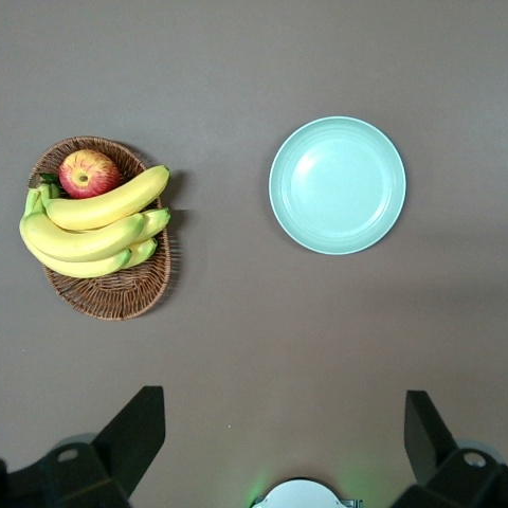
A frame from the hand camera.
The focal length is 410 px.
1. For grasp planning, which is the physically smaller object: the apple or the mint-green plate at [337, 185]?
the apple
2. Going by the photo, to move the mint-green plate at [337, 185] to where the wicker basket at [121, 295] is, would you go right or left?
left
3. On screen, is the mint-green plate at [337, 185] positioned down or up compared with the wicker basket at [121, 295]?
up
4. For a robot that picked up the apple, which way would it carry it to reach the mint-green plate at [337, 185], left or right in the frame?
right
